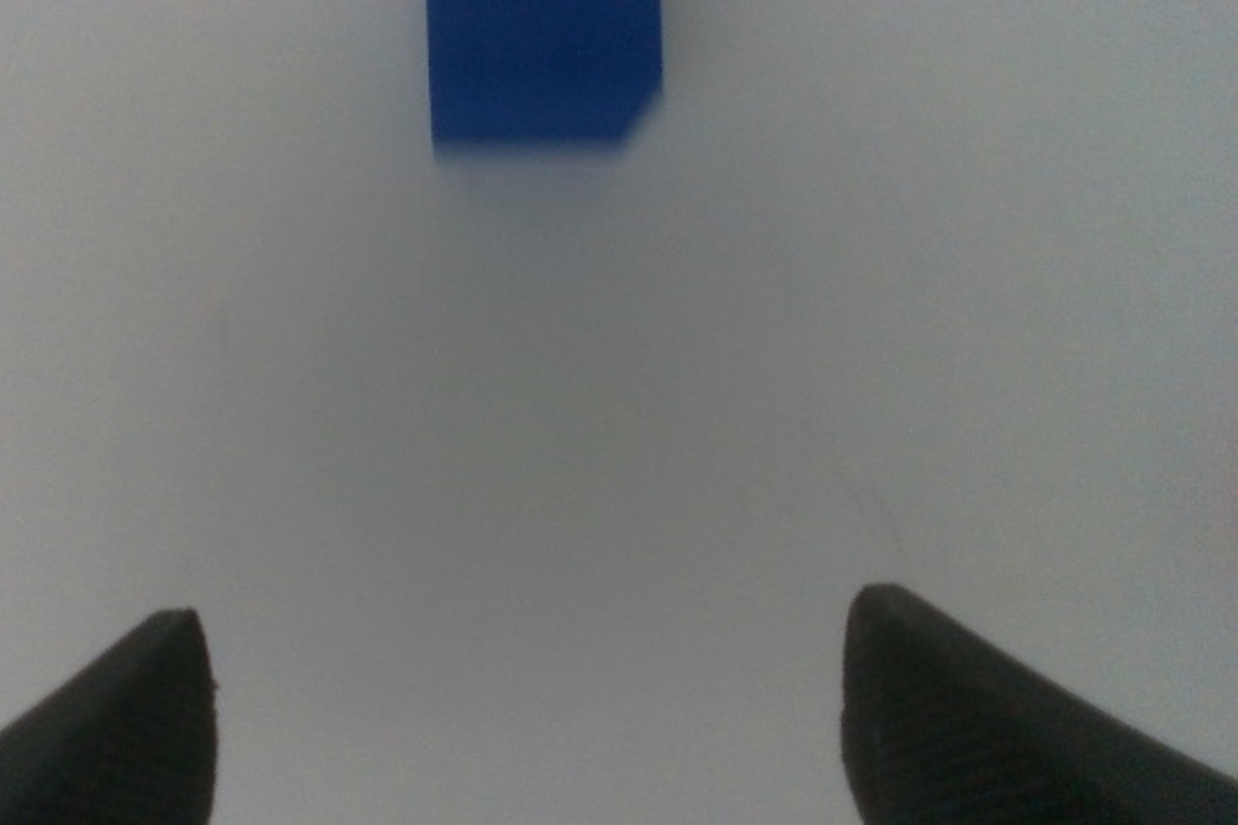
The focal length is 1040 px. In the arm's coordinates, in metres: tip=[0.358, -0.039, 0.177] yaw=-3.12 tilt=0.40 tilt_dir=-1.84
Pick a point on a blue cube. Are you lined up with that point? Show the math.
Blue cube: at (542, 65)
Spot straight below the gripper: (458, 549)
Error right in the picture ≈ 0.016 m
Error up in the picture ≈ 0.103 m
Picture right, in the arm's axes = (cos(yaw), sin(yaw)) = (cos(-3.12), sin(-3.12)) = (-1.000, -0.022)
Picture up, in the arm's axes = (-sin(yaw), cos(yaw)) = (0.022, -1.000)
Move = error right · picture right + error up · picture up = 0.016 · (-1.000, -0.022) + 0.103 · (0.022, -1.000) = (-0.014, -0.103) m
Target = tip + move = (0.358, -0.039) + (-0.014, -0.103) = (0.344, -0.142) m
Distance to move = √((-0.014)² + (-0.103)²) = 0.104 m
Lined up (within 0.02 m)? 0.104 ≥ 0.02, so no
